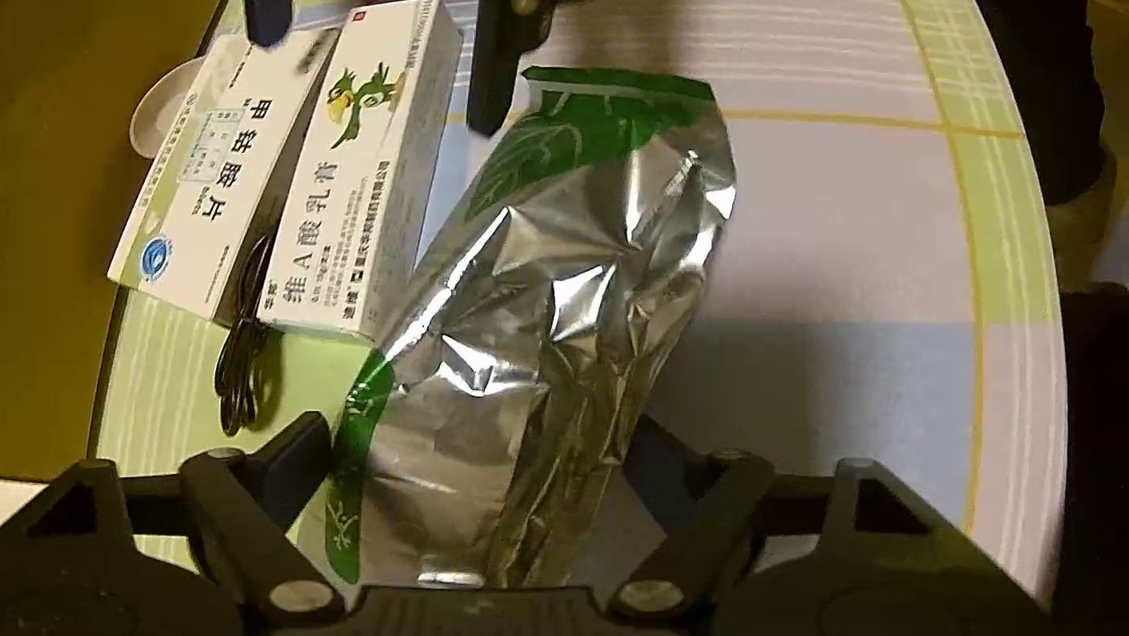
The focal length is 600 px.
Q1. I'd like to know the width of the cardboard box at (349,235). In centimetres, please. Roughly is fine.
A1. 5 cm

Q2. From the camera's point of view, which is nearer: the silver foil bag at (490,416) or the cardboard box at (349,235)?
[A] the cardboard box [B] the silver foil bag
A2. B

